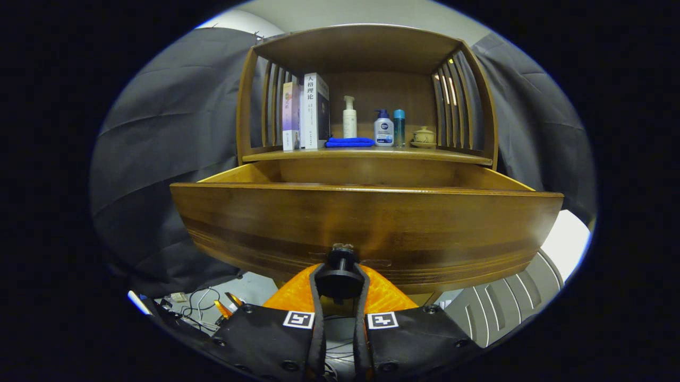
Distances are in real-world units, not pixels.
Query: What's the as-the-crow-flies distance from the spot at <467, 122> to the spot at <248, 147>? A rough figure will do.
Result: 55 centimetres
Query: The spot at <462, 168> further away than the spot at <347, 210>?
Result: Yes
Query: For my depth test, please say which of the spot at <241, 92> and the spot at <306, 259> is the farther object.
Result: The spot at <241, 92>
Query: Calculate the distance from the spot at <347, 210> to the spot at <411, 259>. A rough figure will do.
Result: 8 centimetres
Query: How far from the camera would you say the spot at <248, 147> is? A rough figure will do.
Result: 35 centimetres
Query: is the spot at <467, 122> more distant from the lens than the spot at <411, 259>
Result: Yes
